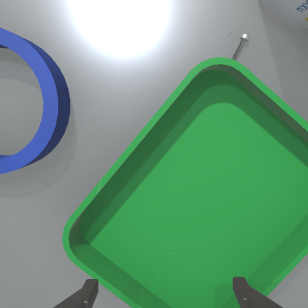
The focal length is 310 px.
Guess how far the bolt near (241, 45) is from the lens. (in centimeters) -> 20.8 cm.
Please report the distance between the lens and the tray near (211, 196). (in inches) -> 8.9 in.
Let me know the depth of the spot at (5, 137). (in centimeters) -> 23.0 cm.
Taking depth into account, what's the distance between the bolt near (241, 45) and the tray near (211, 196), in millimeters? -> 109 mm.
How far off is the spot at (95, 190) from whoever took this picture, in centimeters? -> 20.3 cm.
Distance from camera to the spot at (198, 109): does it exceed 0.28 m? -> No.
